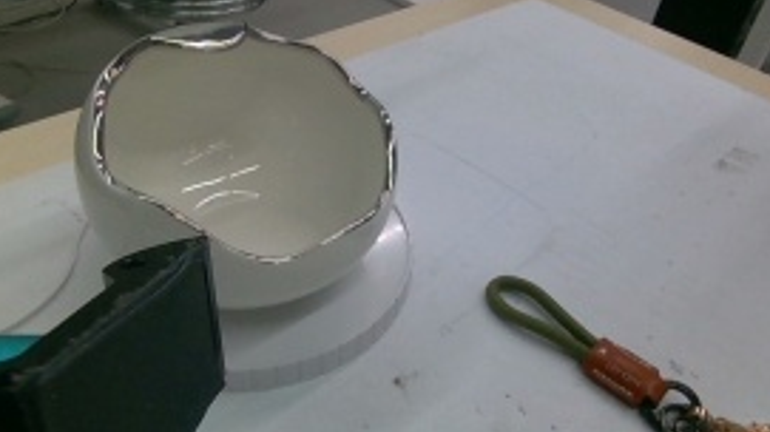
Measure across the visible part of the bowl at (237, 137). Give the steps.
Physical span ≈ 12.4 cm
Edges: (95, 89), (376, 233)
Span in the image = sqrt((376 - 95)^2 + (233 - 89)^2) = 316 px
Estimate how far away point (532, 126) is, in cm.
48.7
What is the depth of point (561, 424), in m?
0.28
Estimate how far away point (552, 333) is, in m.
0.32
